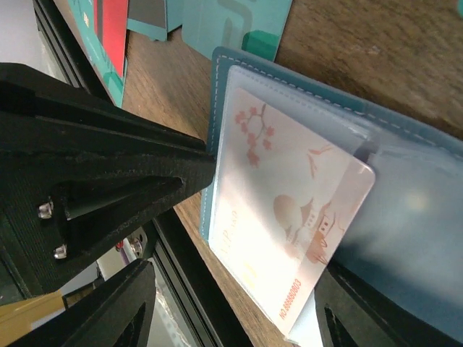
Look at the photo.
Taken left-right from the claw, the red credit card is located 0.082 m to the left.
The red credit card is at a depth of 0.184 m.
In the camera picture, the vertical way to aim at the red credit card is up.
